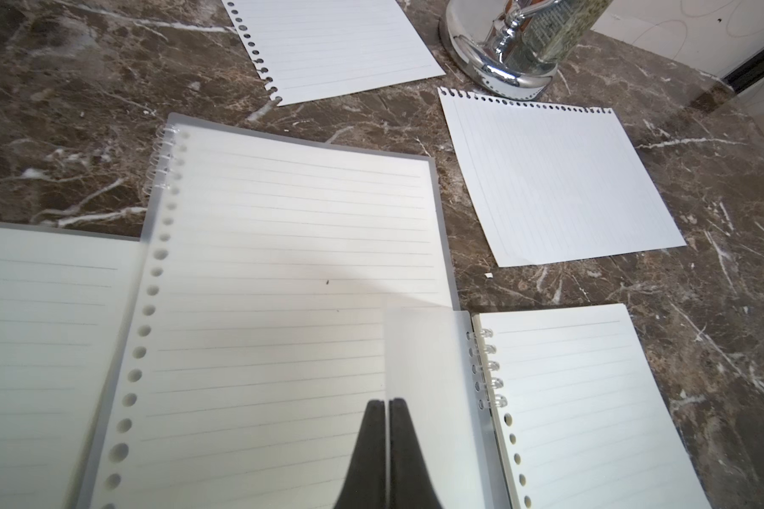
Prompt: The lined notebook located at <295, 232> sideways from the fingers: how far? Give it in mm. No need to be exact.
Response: Left: 57 mm

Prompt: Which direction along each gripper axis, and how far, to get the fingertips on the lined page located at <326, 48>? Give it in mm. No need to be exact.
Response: Left: 52 mm, up: 126 mm, forward: 248 mm

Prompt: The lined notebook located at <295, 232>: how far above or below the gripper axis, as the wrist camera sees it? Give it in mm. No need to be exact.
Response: Up: 17 mm

